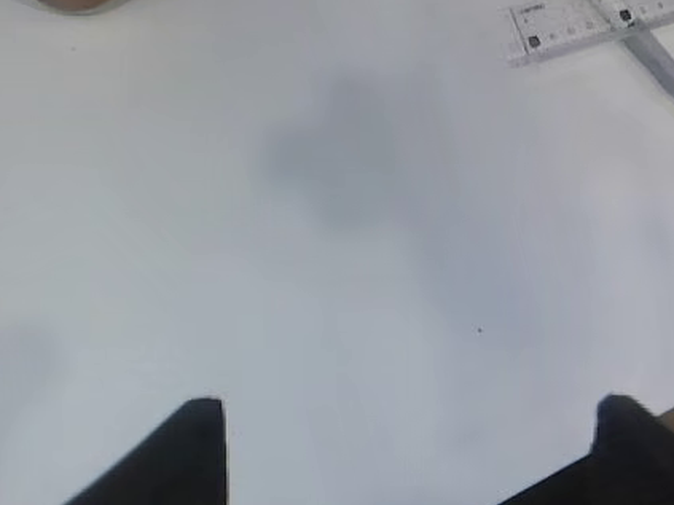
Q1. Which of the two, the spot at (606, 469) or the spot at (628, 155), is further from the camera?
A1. spot at (628, 155)

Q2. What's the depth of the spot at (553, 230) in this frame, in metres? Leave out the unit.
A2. 0.357

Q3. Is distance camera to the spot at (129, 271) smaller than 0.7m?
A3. yes

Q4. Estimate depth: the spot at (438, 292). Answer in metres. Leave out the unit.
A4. 0.345

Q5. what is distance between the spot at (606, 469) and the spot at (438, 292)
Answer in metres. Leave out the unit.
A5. 0.236

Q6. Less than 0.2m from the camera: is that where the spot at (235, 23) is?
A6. no

